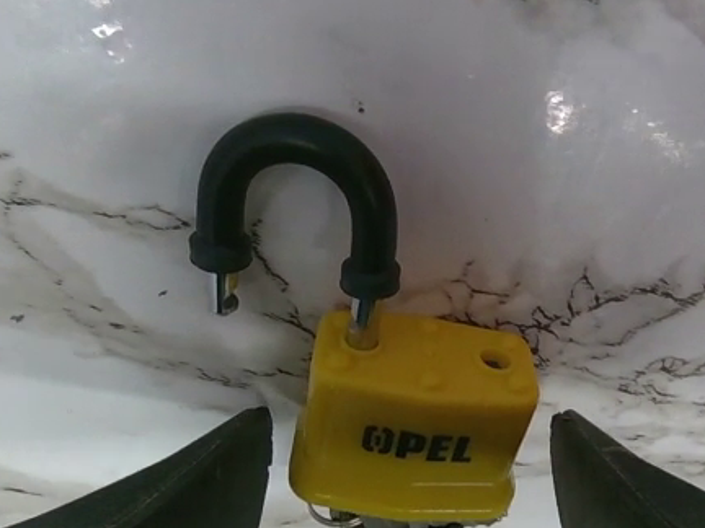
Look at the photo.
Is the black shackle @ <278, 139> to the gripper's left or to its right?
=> Left.
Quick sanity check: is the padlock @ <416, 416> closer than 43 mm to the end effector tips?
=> Yes.
